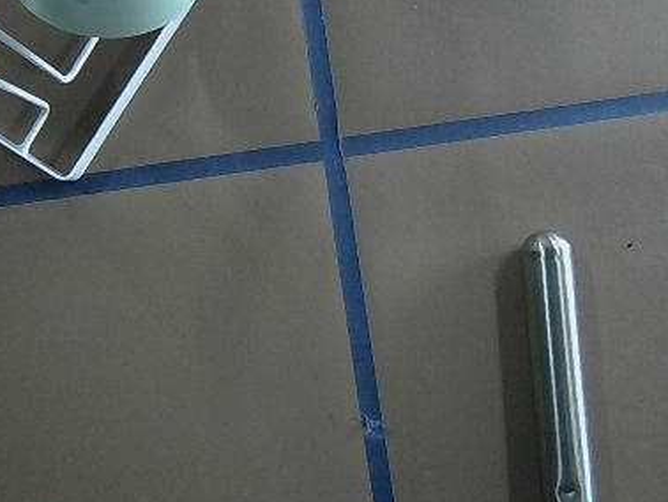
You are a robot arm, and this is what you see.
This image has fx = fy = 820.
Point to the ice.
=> No ice in this image
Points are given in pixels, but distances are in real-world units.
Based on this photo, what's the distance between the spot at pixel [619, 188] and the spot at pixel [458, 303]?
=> Roughly 96 millimetres
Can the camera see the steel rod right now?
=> Yes
